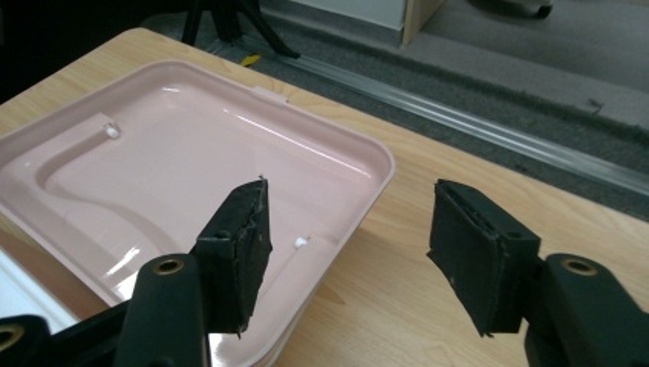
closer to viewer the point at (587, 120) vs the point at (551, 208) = the point at (551, 208)
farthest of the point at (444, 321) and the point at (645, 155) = the point at (645, 155)
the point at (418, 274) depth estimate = 26.0cm
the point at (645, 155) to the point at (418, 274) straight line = 120.5cm
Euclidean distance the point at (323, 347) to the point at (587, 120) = 129.8cm
